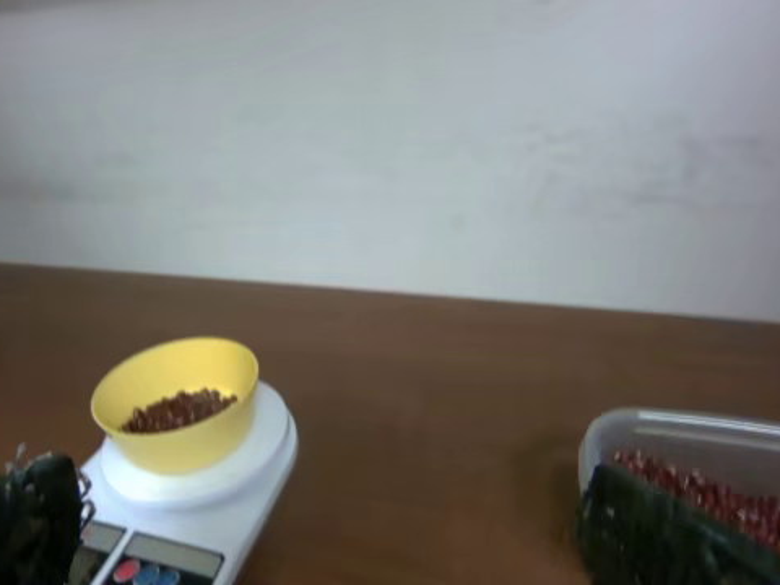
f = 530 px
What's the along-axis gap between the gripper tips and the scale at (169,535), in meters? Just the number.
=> 0.169
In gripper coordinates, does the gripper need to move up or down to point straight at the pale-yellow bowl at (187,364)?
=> down
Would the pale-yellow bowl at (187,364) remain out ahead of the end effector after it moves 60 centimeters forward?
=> no
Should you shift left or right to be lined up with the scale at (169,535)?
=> left
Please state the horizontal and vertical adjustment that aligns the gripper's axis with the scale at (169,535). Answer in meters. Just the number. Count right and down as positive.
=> [-0.108, 0.211]
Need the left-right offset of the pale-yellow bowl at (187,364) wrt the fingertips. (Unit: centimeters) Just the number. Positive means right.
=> -12.5
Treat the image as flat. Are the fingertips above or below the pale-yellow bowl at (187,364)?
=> below
